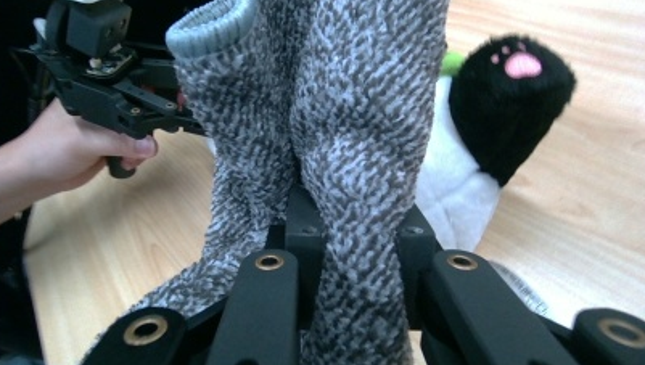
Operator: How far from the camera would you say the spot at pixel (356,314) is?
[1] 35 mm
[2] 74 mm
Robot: 2
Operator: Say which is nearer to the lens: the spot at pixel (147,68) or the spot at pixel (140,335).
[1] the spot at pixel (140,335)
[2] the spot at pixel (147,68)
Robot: 1
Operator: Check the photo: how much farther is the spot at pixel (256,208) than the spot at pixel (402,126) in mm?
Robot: 28 mm.
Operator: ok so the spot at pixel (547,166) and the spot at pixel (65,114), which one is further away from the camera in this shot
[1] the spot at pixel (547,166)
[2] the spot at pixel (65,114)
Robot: 2
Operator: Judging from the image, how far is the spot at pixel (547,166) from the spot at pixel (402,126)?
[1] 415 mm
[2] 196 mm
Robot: 2
